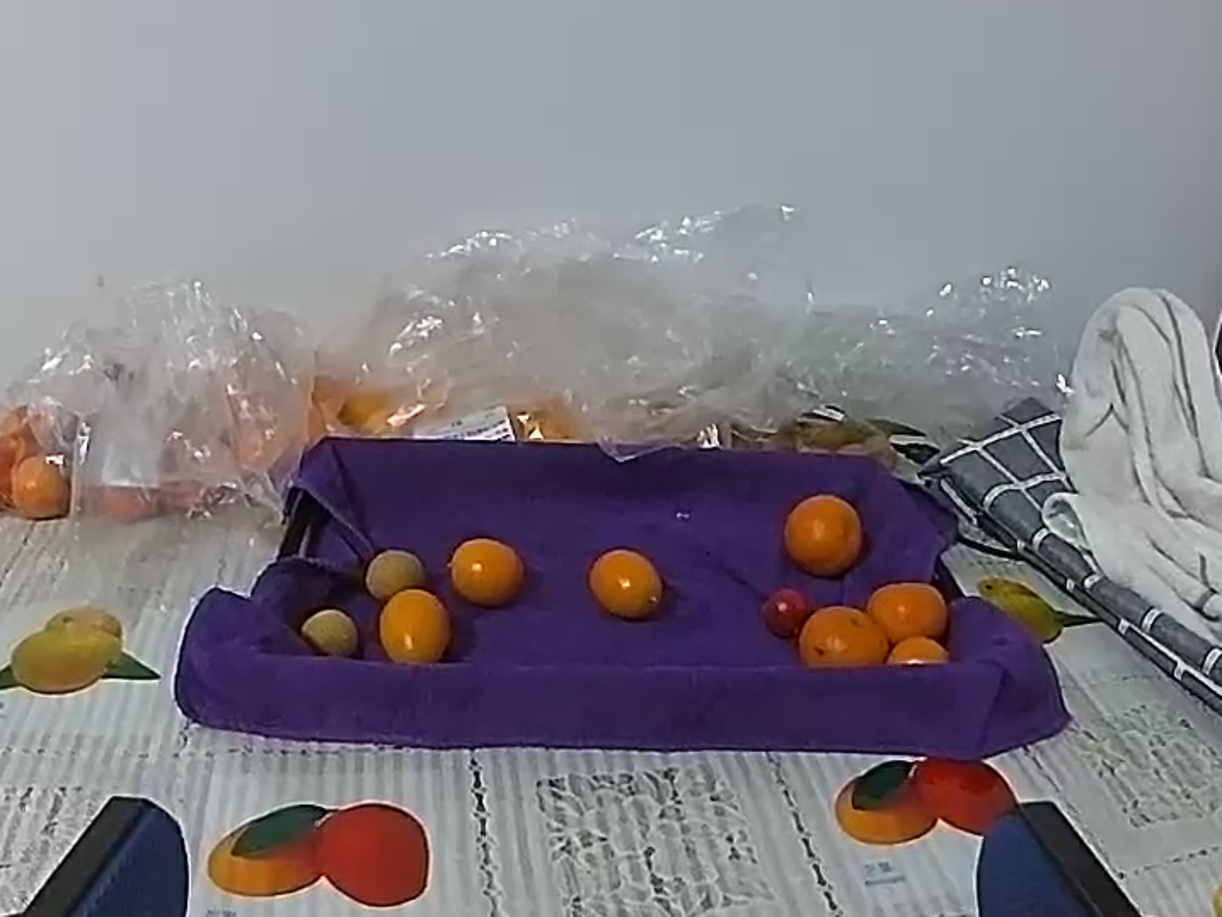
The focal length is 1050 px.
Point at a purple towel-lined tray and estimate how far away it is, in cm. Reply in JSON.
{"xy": [537, 674], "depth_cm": 41.8}
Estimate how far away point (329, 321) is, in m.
0.642
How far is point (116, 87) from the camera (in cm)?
55.9
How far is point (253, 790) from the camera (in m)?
0.397
